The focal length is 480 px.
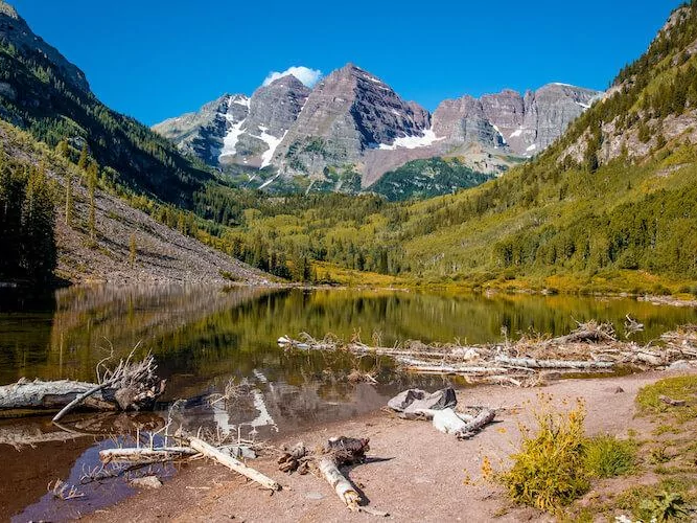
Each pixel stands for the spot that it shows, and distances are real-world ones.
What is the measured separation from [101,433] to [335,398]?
45.1ft

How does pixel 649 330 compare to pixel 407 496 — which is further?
pixel 649 330

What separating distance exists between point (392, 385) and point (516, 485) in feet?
68.0

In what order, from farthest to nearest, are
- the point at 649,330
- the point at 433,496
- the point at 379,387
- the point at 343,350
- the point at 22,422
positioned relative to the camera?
1. the point at 649,330
2. the point at 343,350
3. the point at 379,387
4. the point at 22,422
5. the point at 433,496

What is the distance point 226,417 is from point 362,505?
12.3 meters

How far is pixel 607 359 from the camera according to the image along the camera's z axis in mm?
42268

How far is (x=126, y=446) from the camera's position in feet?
62.9

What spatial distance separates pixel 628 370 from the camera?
39.6 metres

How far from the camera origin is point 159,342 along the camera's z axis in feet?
143

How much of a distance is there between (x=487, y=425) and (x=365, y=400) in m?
9.15

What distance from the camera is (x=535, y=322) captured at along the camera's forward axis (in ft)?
235

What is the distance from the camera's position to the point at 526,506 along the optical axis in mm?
12771

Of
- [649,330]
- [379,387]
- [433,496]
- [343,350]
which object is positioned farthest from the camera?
[649,330]

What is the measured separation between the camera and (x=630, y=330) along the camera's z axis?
60.3 meters

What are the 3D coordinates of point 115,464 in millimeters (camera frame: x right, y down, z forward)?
(-8401, 7337, 17158)

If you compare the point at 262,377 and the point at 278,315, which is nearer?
the point at 262,377

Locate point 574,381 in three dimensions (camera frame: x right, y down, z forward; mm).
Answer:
(15845, 8441, 34448)

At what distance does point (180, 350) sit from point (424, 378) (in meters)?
20.5

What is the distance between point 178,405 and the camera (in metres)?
25.5

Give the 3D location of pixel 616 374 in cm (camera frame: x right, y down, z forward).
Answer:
(2079, 885, 3822)

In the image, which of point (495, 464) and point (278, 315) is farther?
point (278, 315)

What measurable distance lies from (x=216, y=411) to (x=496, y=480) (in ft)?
52.6

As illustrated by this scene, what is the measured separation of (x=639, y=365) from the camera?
135ft
